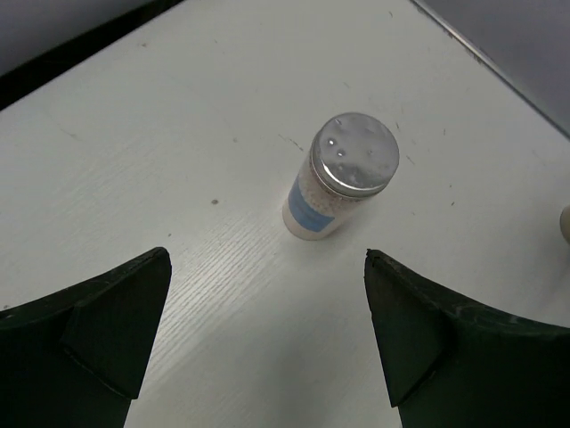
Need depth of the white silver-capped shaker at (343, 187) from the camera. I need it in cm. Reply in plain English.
I'd estimate 22.4 cm.
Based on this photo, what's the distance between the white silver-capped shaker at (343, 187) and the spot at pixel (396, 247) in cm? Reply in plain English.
Best guess: 17.9 cm.
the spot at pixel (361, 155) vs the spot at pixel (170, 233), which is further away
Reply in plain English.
The spot at pixel (170, 233) is further away.
